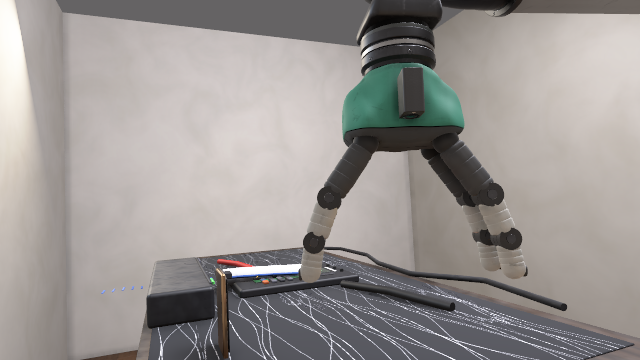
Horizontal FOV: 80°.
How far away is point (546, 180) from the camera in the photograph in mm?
2339

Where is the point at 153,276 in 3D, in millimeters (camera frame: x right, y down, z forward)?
(-443, 257, 1019)

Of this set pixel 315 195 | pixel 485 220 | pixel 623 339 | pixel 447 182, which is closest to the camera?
pixel 485 220

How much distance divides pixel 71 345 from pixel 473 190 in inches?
122.32

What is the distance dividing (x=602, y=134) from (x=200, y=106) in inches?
103.73

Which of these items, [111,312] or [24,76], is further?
[111,312]

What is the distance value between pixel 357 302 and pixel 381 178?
2.680 metres

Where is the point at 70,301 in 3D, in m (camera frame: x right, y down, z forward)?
(-1.686, 0.821, 2.588)

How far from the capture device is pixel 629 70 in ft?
6.256

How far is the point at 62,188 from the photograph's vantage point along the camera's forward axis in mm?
2557

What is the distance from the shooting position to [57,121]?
248.3 cm

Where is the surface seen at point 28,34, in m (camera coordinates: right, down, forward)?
(-1.516, -0.757, 1.991)

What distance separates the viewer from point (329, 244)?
3311mm

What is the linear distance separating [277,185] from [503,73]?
1.868 meters

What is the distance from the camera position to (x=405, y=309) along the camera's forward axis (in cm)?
85.1

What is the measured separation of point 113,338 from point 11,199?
139.3cm

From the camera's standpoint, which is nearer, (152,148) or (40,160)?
(40,160)

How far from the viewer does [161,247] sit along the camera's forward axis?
110.95 inches

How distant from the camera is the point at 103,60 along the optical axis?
2.760 m

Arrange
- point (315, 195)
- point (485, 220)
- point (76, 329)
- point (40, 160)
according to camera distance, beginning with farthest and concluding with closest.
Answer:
point (315, 195) → point (76, 329) → point (40, 160) → point (485, 220)

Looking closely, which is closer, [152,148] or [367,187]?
[152,148]

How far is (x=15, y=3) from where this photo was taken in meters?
1.826

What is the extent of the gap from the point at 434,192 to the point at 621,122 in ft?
5.021
